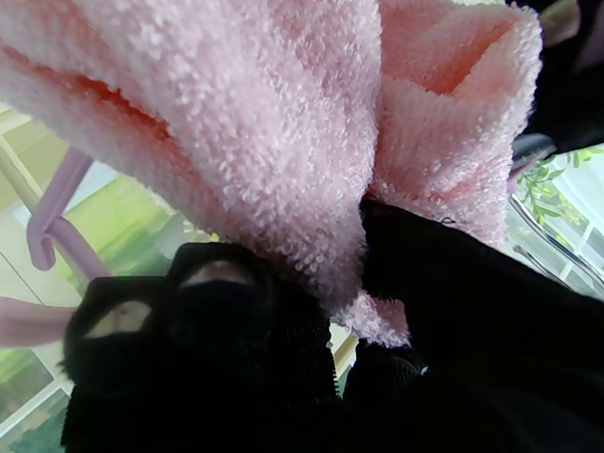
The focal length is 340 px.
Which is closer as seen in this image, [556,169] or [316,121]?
[316,121]

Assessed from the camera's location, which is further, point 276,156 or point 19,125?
point 19,125

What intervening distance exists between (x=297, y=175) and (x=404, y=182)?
0.111 feet

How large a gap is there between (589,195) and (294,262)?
0.808 meters

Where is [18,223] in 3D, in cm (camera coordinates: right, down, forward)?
(-38.7, -0.4, 46.6)

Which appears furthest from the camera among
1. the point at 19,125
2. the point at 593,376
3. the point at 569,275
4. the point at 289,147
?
the point at 569,275

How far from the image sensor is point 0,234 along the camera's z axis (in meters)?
0.458

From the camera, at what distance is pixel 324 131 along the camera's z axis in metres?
0.075

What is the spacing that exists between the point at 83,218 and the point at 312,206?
0.511m

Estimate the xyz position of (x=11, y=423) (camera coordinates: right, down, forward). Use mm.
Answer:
(-365, 248, 424)

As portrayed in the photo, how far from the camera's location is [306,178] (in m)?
0.074

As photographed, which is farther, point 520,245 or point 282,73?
point 520,245

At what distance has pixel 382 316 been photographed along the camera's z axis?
9.3cm

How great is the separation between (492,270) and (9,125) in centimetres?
39.6

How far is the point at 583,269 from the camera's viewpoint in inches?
23.74

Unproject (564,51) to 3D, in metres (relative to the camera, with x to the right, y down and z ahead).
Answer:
(0.081, -0.054, 0.104)

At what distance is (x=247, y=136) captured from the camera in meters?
0.065

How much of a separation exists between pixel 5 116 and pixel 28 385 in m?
0.345

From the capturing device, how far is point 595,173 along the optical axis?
0.667 meters

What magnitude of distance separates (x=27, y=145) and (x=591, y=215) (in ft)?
2.925

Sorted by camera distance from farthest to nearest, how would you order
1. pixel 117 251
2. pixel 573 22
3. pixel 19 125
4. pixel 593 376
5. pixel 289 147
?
pixel 117 251
pixel 19 125
pixel 573 22
pixel 289 147
pixel 593 376

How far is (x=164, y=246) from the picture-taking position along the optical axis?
0.493 m

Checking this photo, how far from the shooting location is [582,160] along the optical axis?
0.666 m
